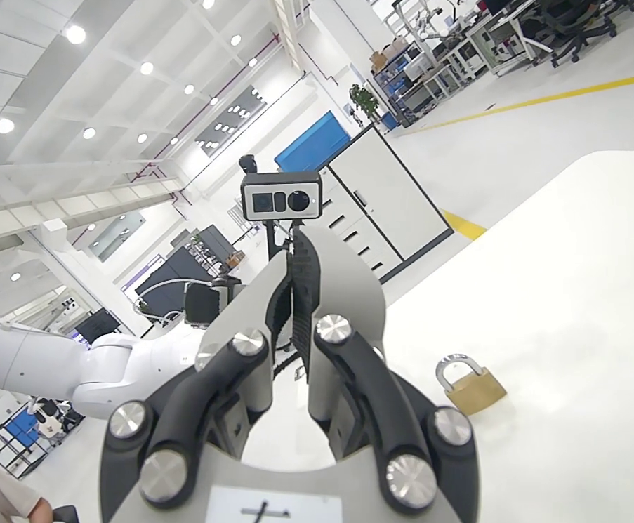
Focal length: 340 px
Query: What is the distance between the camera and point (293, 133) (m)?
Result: Looks like 6.25 m.
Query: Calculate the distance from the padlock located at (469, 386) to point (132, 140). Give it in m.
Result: I'd say 6.46 m.
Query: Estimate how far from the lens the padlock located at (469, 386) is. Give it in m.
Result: Approximately 0.32 m.
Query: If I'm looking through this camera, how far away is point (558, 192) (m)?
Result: Around 0.50 m.
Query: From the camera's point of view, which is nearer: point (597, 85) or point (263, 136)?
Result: It's point (597, 85).
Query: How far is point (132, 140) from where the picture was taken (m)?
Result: Roughly 5.39 m.
